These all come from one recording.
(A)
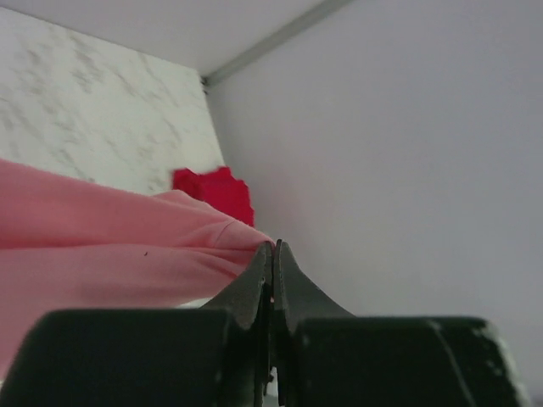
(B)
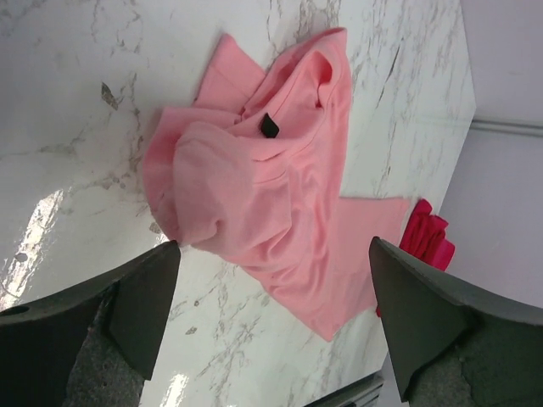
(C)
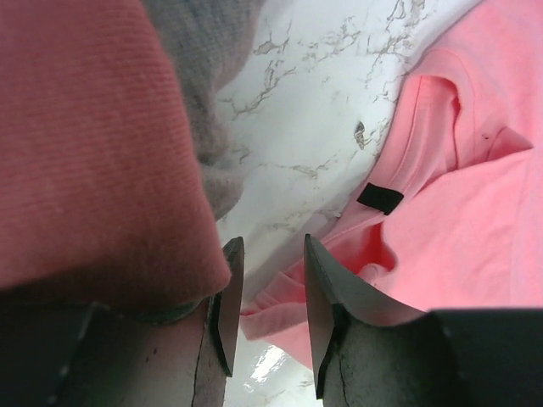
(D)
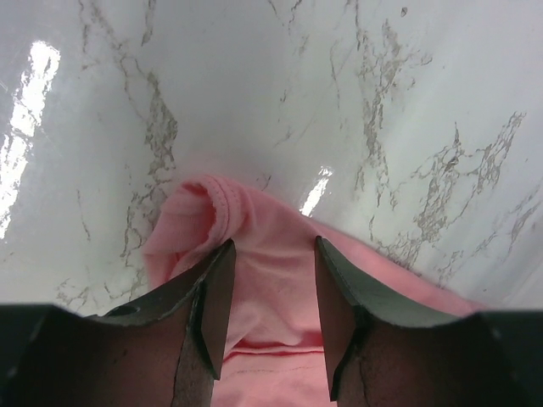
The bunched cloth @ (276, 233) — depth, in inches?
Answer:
Roughly 5.8 inches.
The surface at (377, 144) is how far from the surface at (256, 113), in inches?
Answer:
Roughly 2.6 inches.
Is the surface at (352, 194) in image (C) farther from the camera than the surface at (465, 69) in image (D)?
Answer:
Yes.
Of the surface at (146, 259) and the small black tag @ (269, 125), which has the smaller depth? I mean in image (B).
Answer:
The surface at (146, 259).
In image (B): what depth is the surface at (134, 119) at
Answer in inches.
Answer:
Roughly 7.6 inches.
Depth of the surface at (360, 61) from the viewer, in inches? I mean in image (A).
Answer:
Roughly 32.0 inches.
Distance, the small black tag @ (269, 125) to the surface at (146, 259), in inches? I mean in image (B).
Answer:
Roughly 6.5 inches.
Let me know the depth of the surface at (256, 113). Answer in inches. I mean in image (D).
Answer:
Roughly 5.1 inches.
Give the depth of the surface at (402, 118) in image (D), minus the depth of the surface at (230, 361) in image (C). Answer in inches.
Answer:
2.2 inches.
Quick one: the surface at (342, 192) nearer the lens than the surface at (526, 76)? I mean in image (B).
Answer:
Yes.
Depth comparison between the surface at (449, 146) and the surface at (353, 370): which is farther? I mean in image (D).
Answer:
The surface at (449, 146).
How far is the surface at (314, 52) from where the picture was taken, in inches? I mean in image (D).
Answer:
Roughly 5.1 inches.
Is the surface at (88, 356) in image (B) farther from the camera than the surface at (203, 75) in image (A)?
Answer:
No.
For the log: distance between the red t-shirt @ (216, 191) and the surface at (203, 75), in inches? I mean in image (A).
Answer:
Roughly 16.4 inches.
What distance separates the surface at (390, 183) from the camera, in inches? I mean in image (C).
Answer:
Roughly 7.7 inches.
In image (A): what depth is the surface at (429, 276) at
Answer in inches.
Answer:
Roughly 31.2 inches.
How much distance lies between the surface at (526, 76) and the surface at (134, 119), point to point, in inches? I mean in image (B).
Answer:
Roughly 30.6 inches.
